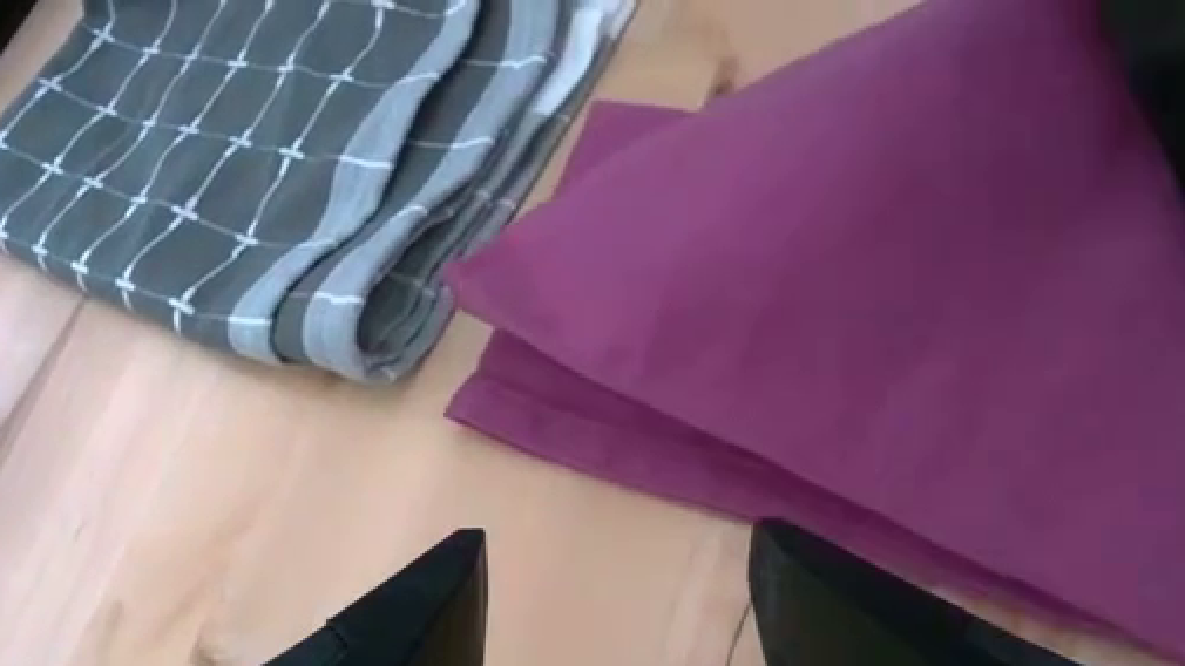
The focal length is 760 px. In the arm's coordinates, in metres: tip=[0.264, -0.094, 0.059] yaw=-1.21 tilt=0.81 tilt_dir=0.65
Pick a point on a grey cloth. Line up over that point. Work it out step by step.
Grey cloth: pixel (179, 172)
Going straight down, the gripper lands at: (683, 635)
Gap right in the picture ≈ -0.175 m
Gap up in the picture ≈ 0.179 m
Picture right, in the arm's axes = (cos(yaw), sin(yaw)) = (cos(-1.21), sin(-1.21)) = (0.353, -0.936)
Picture up, in the arm's axes = (-sin(yaw), cos(yaw)) = (0.936, 0.353)
Move = gap right · picture right + gap up · picture up = -0.175 · (0.353, -0.936) + 0.179 · (0.936, 0.353) = (0.106, 0.227) m
Target = tip + move = (0.264, -0.094) + (0.106, 0.227) = (0.370, 0.133) m
Distance to move = √(0.106² + 0.227²) = 0.251 m
Lined up before the move (within 0.02 m)? 0.251 ≥ 0.02, so no
